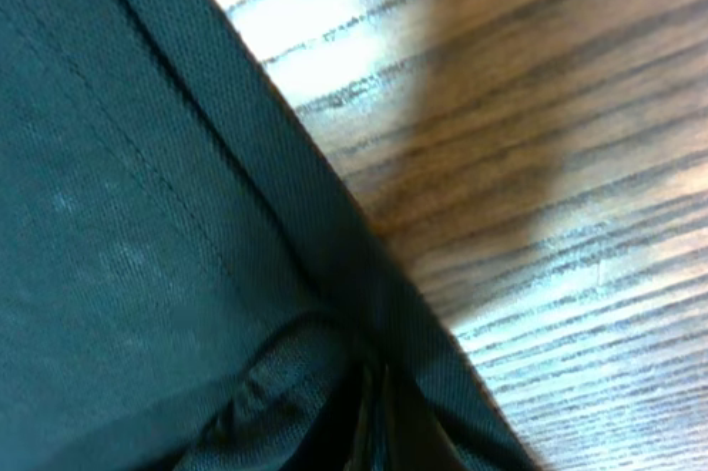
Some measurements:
gap fingertips the dark fabric @ (148, 235): 5.4 cm.
